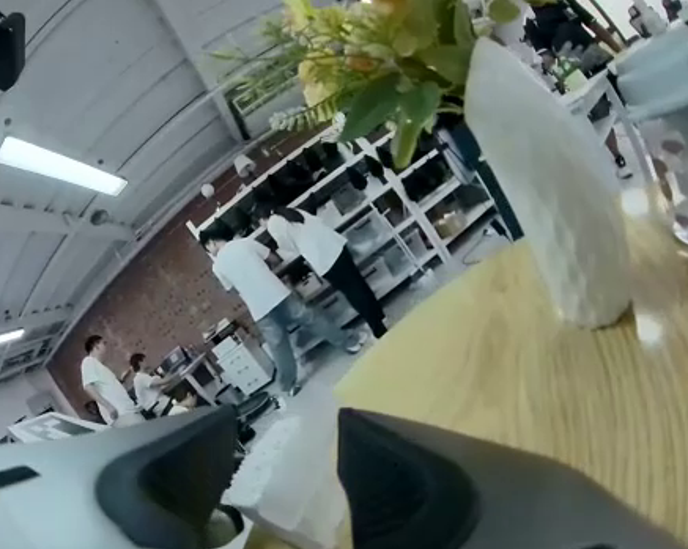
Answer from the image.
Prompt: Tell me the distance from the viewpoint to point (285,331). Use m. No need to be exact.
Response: 2.0 metres.

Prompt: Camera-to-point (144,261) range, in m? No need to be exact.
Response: 2.7 metres.

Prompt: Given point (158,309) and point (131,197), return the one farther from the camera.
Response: Point (158,309).

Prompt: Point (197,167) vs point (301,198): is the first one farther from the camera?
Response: Yep.

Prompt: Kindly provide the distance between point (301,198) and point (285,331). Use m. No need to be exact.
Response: 1.3 metres.

